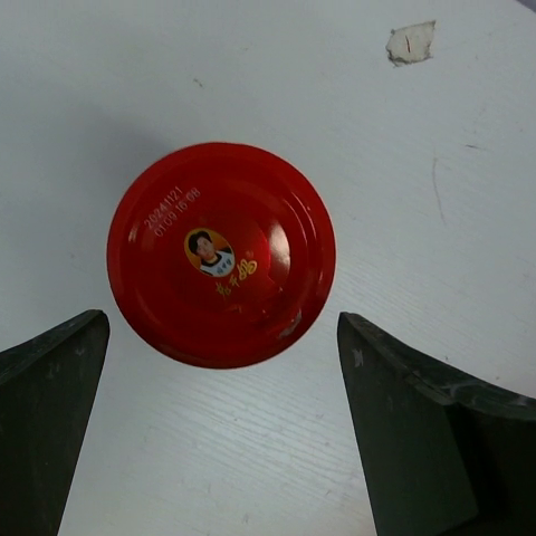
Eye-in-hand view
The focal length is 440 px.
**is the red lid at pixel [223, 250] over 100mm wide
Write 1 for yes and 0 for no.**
0

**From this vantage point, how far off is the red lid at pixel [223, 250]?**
It's about 12.9cm away.

